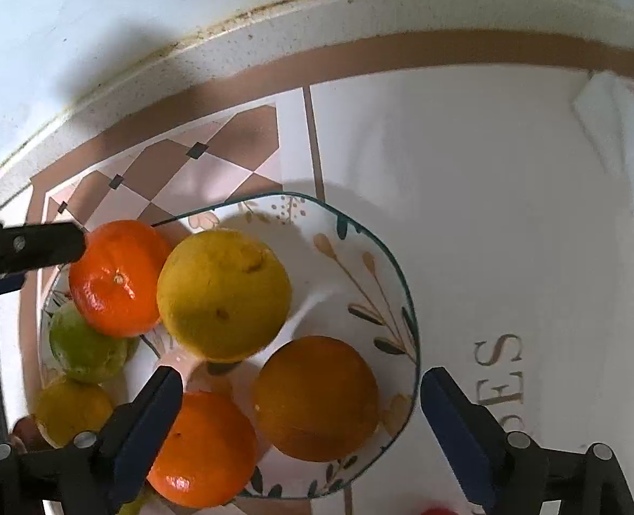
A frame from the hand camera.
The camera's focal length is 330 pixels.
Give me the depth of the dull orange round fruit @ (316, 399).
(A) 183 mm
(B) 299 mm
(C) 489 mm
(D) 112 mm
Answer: D
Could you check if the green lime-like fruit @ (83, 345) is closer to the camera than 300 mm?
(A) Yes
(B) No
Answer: A
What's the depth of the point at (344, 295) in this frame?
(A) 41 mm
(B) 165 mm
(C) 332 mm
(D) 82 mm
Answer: B
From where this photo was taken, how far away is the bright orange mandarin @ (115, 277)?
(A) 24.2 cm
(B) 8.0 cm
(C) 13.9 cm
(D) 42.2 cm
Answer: C
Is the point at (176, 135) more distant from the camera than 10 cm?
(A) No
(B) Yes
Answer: B
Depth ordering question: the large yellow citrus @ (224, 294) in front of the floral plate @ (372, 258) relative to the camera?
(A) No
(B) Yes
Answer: B
